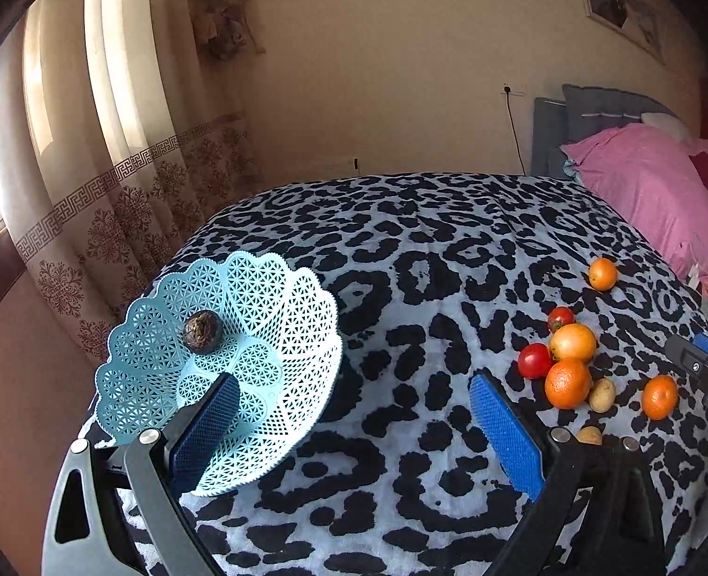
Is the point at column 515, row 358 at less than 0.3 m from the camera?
yes
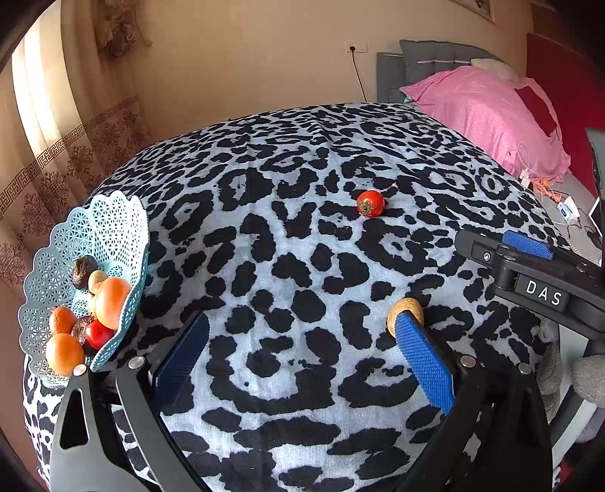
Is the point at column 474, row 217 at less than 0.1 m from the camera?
no
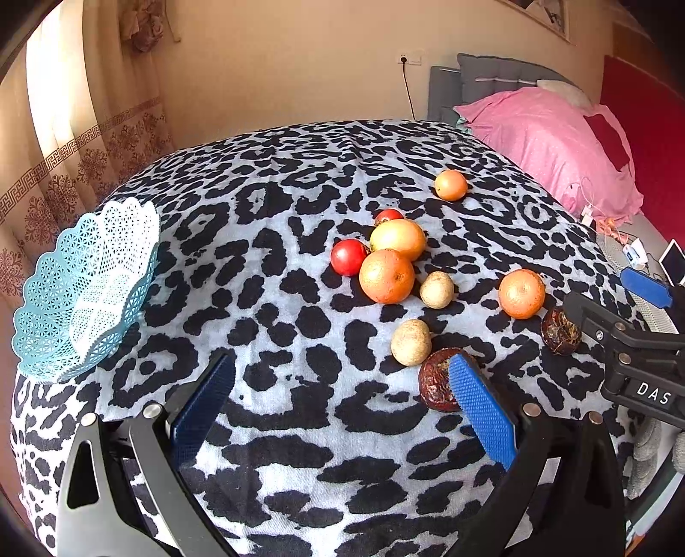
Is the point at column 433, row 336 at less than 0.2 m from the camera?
yes
